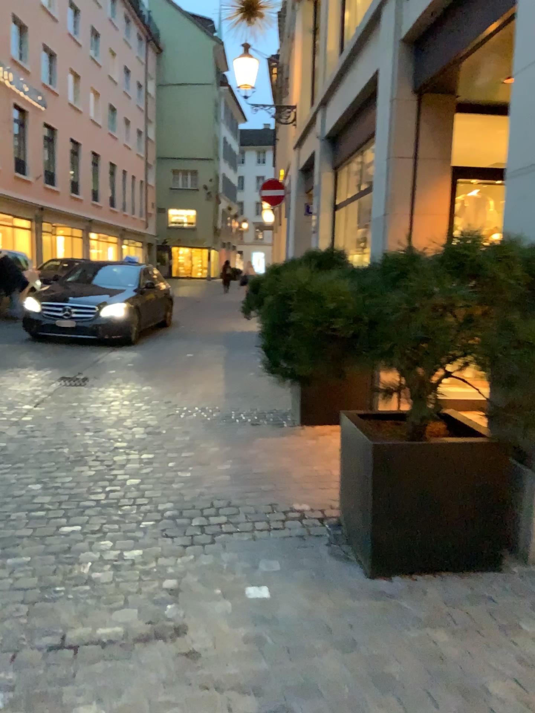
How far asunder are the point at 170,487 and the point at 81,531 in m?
0.70

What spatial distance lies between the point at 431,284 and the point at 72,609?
6.05 ft

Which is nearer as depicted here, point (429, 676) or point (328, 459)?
point (429, 676)

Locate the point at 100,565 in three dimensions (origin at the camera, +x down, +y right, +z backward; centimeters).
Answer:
(94, -72, -257)

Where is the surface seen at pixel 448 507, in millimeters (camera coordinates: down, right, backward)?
(670, 771, -2504)

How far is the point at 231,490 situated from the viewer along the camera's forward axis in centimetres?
348

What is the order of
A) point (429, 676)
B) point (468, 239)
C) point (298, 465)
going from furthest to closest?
point (298, 465), point (468, 239), point (429, 676)

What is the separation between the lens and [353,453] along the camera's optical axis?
268 centimetres

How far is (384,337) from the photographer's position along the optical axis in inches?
88.5

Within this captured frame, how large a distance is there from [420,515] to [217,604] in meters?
0.91

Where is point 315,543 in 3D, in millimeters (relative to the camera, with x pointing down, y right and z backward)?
(933, 232, -2836)

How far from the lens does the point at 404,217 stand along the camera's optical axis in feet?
15.8

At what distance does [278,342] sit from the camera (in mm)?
2666

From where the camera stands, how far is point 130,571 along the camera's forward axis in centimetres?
253

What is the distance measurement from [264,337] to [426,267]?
80 centimetres

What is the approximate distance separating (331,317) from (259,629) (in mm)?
1176

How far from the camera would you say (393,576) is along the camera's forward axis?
8.20ft

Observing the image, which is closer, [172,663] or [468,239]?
[172,663]

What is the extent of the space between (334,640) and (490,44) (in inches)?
139

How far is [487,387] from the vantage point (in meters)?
2.40

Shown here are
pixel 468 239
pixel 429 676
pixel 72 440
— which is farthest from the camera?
pixel 72 440

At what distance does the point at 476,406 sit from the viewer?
2.50 m

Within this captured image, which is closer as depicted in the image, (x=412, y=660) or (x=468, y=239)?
(x=412, y=660)
